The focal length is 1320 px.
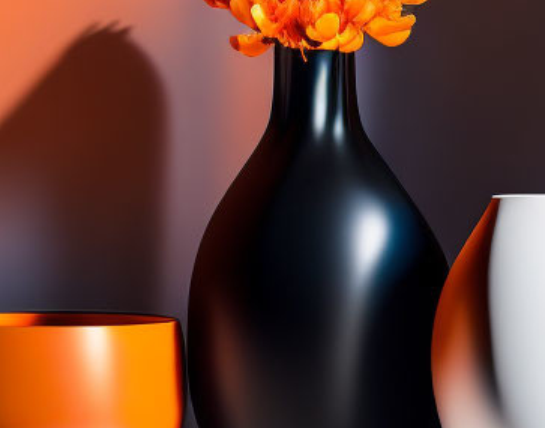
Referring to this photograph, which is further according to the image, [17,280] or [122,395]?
[17,280]

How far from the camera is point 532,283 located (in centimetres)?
61

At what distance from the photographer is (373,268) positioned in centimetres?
67

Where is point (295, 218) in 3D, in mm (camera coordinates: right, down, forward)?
(12, 2, 668)

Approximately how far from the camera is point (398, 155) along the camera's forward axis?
794mm

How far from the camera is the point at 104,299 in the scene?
2.63 feet

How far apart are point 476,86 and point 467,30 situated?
3 centimetres

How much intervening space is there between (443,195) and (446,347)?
0.18 m

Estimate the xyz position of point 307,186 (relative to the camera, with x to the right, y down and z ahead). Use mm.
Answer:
(18, -14, 675)

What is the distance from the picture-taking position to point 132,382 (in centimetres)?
67

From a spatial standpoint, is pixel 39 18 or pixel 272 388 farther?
pixel 39 18

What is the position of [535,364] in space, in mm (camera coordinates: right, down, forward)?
(122, 70, 605)

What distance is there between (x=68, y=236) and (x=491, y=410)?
0.30 metres

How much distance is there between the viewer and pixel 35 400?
653mm

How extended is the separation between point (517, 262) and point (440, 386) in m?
0.07

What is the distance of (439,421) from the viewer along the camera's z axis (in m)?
0.68

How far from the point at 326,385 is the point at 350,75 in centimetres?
17

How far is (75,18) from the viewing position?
80 centimetres

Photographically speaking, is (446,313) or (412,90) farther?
(412,90)

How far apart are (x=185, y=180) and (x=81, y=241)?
0.07 m

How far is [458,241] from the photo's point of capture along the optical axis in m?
0.79
